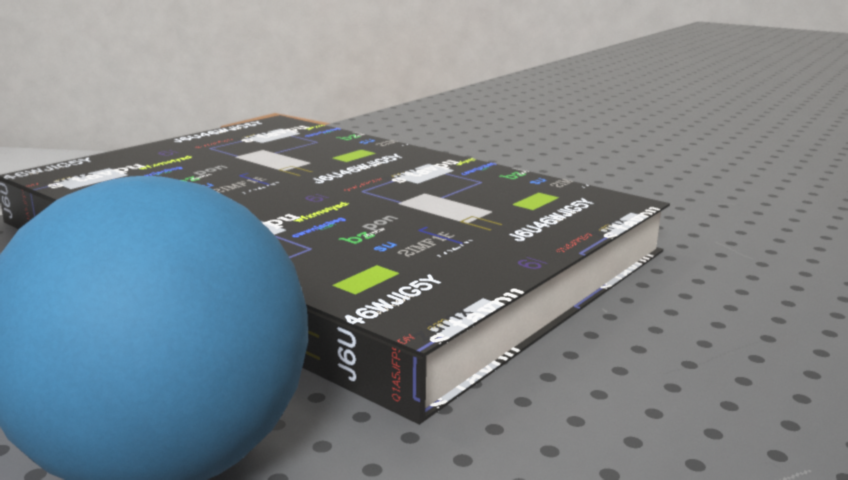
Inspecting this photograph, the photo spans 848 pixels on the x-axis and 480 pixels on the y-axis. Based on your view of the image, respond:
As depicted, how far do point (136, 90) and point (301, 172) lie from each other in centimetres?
278.6

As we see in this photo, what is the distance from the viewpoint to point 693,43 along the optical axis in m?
0.749

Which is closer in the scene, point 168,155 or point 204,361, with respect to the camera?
point 204,361

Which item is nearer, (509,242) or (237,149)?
(509,242)

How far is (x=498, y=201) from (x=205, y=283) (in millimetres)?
143

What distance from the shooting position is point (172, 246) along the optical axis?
12.4cm

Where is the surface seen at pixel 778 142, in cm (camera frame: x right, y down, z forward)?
(17.9, -4.9, 40.0)

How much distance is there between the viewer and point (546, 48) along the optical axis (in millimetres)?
2653

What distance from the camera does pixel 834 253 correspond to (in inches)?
10.32

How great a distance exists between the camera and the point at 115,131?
289.7 cm

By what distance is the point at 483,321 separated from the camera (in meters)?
0.182

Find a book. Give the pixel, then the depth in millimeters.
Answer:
[395,245], 217 millimeters

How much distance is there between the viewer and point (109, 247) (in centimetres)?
12.1

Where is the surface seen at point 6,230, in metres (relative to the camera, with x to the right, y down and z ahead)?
(-0.142, -0.003, 0.268)

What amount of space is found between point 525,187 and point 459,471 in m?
0.133

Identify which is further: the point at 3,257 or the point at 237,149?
the point at 237,149

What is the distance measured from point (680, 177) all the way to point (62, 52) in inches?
114.33

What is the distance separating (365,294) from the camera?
0.615 feet
